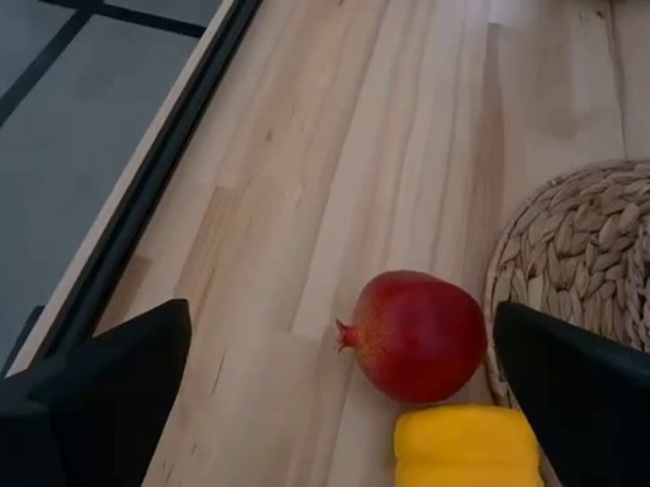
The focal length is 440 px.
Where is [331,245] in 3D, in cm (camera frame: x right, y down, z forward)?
(0.4, 0.2, 34.7)

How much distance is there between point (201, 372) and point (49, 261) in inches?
44.02

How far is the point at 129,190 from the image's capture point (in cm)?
33.1

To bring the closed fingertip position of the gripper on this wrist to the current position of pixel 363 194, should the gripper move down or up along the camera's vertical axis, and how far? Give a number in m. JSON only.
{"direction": "up", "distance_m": 0.062}

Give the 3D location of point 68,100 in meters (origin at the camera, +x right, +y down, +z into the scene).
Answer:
(-0.874, -0.486, 1.457)

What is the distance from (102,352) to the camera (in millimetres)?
73

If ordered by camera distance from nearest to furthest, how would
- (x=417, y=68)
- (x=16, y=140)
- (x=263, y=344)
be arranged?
1. (x=263, y=344)
2. (x=417, y=68)
3. (x=16, y=140)

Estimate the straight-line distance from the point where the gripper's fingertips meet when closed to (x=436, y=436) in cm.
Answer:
15.5

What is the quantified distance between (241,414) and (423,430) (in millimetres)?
117

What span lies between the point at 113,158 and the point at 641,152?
1359 mm

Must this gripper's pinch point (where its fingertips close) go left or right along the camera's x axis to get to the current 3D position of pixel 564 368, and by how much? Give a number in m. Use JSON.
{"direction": "right", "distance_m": 0.039}

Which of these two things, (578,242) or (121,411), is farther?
(578,242)

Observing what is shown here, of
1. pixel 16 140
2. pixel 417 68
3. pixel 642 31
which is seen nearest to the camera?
pixel 417 68

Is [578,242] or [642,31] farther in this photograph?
[642,31]

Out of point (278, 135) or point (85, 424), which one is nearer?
point (85, 424)

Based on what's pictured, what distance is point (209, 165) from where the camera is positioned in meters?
0.372

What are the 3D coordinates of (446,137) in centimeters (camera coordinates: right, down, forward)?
(11.2, -9.9, 41.1)

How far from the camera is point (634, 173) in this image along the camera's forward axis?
39.2cm

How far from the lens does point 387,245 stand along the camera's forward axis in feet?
1.153

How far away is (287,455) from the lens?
0.274m

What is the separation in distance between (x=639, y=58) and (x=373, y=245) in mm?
393

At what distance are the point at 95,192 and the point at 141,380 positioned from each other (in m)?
1.396

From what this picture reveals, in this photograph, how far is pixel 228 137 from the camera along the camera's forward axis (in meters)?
0.388

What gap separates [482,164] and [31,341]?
38.1 cm

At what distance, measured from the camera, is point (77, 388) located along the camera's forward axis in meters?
0.061

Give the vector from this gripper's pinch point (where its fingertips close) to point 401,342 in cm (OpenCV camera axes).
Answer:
(3.6, 3.5, 13.6)

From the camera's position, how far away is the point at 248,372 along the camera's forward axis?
0.295 meters
